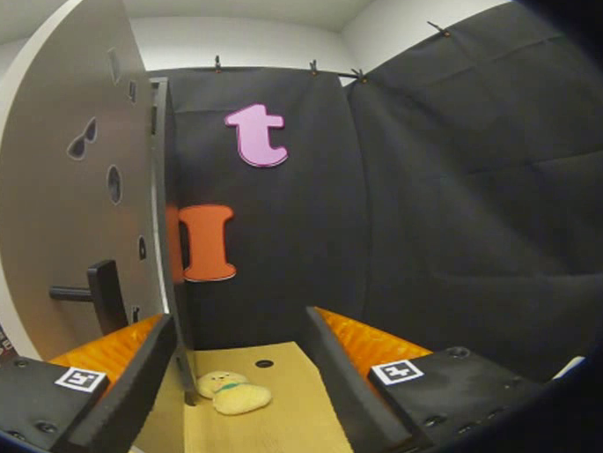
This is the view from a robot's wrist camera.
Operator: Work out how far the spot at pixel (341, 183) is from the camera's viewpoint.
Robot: 981 mm.
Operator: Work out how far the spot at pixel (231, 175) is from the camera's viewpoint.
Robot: 844 mm.
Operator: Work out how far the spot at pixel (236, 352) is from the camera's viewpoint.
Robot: 853 mm.
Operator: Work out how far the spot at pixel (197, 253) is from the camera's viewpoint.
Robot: 802 mm.
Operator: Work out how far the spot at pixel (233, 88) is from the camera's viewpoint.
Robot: 858 mm.
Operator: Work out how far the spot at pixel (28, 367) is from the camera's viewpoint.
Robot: 53 mm.
